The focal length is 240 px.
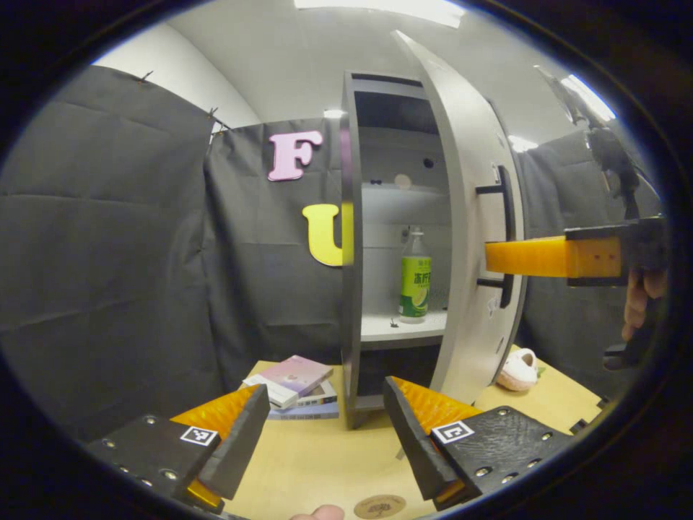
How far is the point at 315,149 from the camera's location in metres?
1.078

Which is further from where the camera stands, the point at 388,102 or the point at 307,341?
the point at 307,341

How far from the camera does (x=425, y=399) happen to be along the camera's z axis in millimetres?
104

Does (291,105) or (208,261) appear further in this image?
(291,105)

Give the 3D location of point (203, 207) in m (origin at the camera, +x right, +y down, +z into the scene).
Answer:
(-0.698, -0.302, 0.958)

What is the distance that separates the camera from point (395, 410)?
0.105m

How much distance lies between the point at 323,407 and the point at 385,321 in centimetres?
37.1

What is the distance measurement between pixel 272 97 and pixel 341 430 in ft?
11.058

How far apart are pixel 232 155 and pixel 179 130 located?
357 millimetres

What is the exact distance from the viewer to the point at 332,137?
109.3 centimetres

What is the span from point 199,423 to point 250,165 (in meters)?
1.246

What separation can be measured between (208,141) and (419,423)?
149.3 cm

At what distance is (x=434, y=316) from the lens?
0.520m

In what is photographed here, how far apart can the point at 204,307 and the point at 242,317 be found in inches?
7.57

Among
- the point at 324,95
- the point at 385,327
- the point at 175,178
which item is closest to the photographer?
the point at 385,327

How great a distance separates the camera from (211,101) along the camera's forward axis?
136.3 centimetres

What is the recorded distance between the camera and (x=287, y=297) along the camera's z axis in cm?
101.7

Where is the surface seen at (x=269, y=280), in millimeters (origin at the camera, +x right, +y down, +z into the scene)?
(-351, 107, 1009)

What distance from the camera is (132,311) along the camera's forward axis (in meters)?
0.547

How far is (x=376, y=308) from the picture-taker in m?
0.611

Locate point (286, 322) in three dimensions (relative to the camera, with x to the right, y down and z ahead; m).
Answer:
(-0.274, 0.332, 1.014)

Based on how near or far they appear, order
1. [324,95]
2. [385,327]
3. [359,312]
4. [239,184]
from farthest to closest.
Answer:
1. [324,95]
2. [239,184]
3. [385,327]
4. [359,312]

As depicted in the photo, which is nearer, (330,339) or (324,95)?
(330,339)
